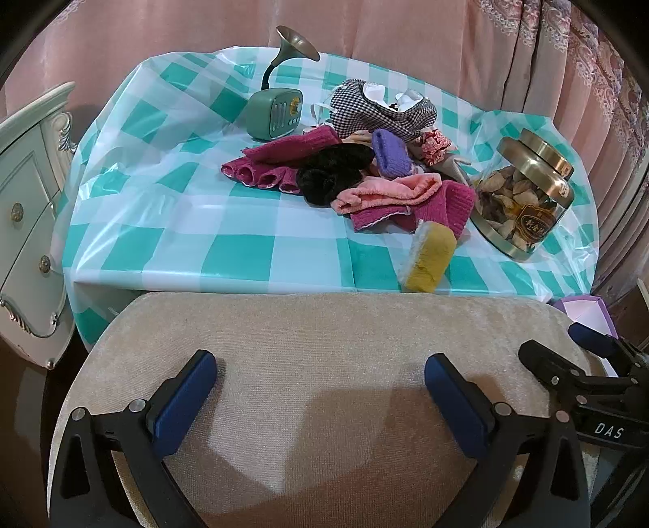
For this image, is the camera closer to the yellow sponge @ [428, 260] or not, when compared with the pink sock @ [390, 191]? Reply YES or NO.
YES.
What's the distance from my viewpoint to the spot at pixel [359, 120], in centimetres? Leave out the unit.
25.2
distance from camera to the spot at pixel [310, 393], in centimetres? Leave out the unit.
11.3
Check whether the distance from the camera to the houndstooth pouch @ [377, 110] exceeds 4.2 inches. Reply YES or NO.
YES.
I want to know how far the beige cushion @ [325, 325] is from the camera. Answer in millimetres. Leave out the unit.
148
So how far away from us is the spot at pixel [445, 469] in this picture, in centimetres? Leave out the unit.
7.7
